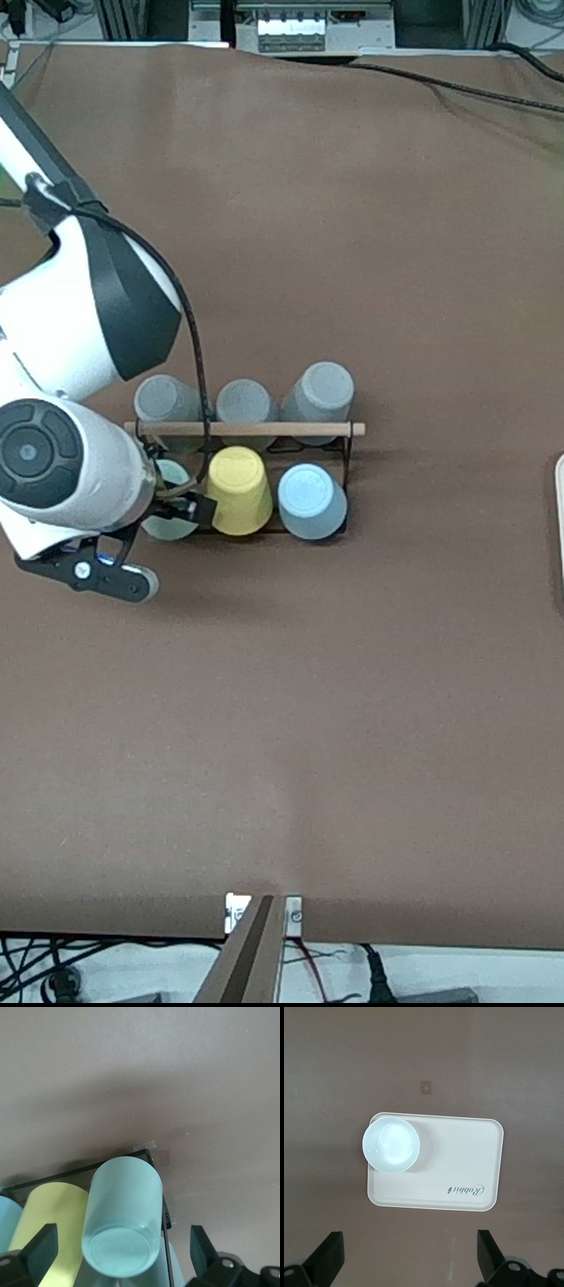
**Question:** Distance from the end of the fingers to the mint cup at (122, 1223), please.
**Answer:** about 0.9 centimeters

